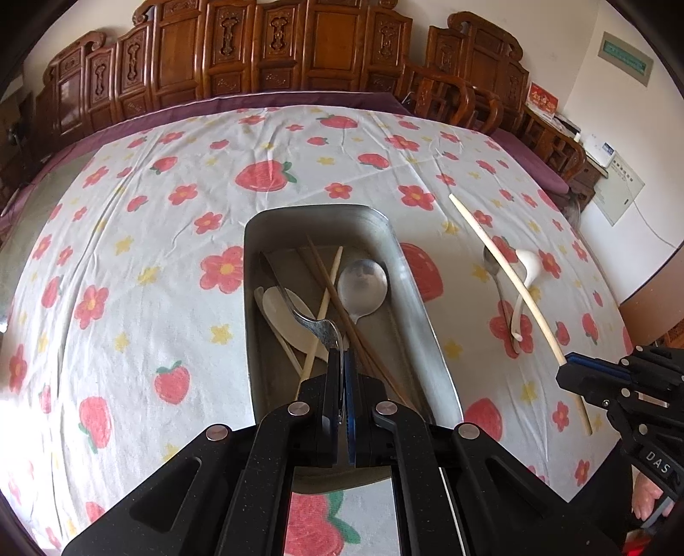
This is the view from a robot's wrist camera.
From point column 199, row 421, how far is point column 369, row 175 (centimeters)?
35.8
What's the depth to point column 378, row 218 (centimeters)?
22.6
please estimate depth for point column 172, row 300
(Unit: centimeters)
20.9
Estimate the camera's range to point column 341, row 254. (Unit: centimeters)
24.9
